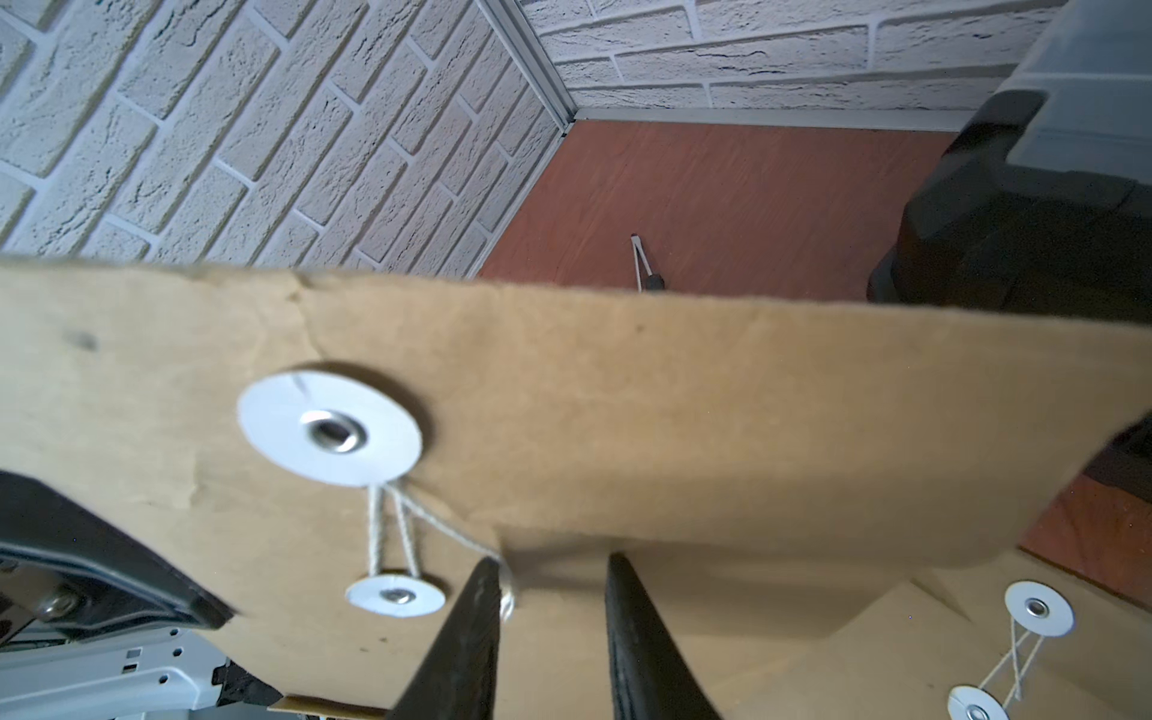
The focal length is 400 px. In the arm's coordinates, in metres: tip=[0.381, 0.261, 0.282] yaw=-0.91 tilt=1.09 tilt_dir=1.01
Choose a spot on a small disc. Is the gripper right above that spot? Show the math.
Small disc: at (398, 596)
Going straight down, the gripper lands at: (558, 583)
Error right in the picture: about -0.045 m
Error up in the picture: about -0.003 m
Picture right, in the arm's axes = (cos(yaw), sin(yaw)) = (cos(-0.91), sin(-0.91)) = (0.614, -0.790)
Picture up, in the arm's axes = (-sin(yaw), cos(yaw)) = (0.790, 0.614)
Move = error right * picture right + error up * picture up = -0.045 * (0.614, -0.790) + (-0.003) * (0.790, 0.614) = (-0.030, 0.034) m
Target = tip + move = (0.381, 0.261) + (-0.030, 0.034) = (0.351, 0.295) m
Length of the move = sqrt((-0.030)^2 + 0.034^2) = 0.045 m
Lined up (within 0.02 m)? 0.045 >= 0.02, so no
